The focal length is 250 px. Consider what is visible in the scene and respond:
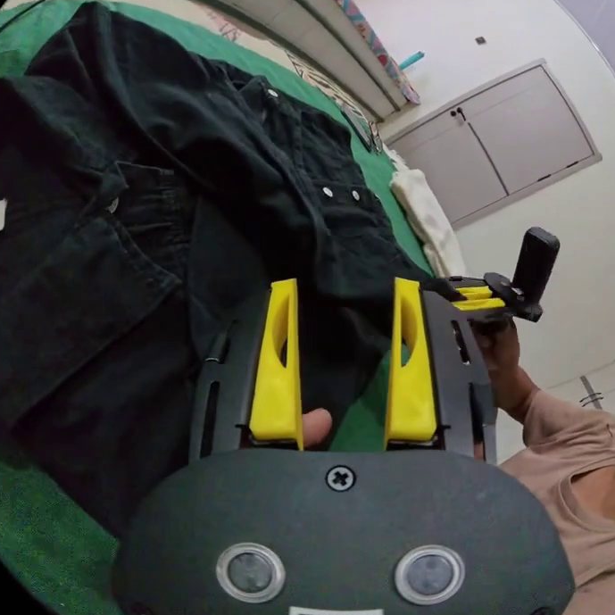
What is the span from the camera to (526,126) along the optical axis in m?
1.35

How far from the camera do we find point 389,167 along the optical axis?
0.86 metres

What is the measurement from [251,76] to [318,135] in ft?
0.59

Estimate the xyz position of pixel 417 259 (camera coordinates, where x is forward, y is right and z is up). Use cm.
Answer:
(69.9, 32.9, 14.4)

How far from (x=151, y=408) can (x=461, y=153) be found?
279.3 cm

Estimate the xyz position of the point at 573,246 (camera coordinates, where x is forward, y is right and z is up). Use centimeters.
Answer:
(144.2, 248.6, 53.2)

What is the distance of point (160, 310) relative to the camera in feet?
0.50

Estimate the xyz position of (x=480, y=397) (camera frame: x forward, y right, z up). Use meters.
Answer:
(0.064, 0.053, -0.030)

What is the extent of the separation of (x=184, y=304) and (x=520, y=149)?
9.319 feet

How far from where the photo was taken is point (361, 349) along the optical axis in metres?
0.27

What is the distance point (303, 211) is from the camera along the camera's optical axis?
203 mm

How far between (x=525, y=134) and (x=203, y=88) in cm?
278.1

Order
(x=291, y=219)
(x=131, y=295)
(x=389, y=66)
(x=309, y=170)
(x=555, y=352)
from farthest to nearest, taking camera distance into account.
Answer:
(x=555, y=352) → (x=389, y=66) → (x=309, y=170) → (x=291, y=219) → (x=131, y=295)

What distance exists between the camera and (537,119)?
1244 mm

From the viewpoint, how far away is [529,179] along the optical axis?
154.1 centimetres

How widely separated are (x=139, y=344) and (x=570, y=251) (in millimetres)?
2938

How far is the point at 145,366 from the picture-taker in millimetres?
136

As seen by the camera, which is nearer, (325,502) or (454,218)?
(325,502)

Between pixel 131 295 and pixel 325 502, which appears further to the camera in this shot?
pixel 131 295

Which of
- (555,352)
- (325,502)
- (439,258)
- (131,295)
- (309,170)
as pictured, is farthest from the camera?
(555,352)

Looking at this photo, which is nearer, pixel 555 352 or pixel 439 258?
pixel 439 258

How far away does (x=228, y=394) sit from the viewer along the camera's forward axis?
7.7 cm
